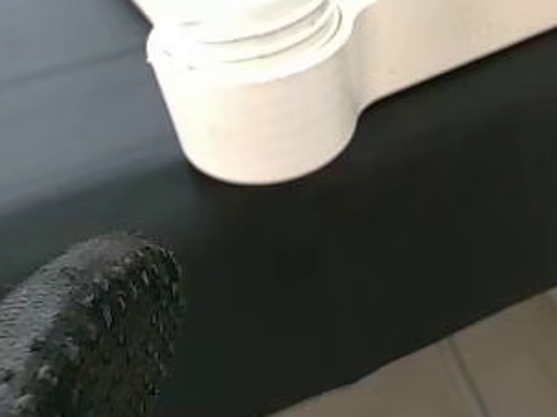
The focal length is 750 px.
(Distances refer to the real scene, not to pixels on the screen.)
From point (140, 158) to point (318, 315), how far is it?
7.3 cm

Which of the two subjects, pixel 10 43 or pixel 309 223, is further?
pixel 10 43

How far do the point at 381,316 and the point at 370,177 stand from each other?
0.049 meters

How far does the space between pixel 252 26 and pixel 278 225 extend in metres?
0.059

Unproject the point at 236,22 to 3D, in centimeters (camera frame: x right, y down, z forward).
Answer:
(-1.1, -4.8, 19.5)

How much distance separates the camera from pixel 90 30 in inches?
11.47

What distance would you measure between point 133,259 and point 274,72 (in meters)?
0.116

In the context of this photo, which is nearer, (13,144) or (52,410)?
(52,410)

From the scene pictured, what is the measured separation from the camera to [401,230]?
235 millimetres

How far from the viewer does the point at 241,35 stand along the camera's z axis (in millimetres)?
196

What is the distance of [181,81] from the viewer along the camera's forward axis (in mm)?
202

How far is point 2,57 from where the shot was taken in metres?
0.284

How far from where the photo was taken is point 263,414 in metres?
0.245

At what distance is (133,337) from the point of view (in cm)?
8.7

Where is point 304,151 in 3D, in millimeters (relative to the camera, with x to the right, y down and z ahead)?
(8, -16, 214)

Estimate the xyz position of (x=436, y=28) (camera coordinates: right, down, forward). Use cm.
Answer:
(4.8, -5.5, 22.4)

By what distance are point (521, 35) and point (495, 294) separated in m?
0.089

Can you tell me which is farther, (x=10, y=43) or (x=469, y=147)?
(x=10, y=43)

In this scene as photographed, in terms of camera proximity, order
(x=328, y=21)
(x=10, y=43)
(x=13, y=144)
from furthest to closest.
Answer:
(x=10, y=43) > (x=13, y=144) > (x=328, y=21)

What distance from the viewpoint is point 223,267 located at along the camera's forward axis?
223 mm

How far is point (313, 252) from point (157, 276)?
0.138 metres

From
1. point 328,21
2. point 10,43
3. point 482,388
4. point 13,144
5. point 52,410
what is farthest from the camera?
point 482,388

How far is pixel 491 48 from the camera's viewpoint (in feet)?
0.769
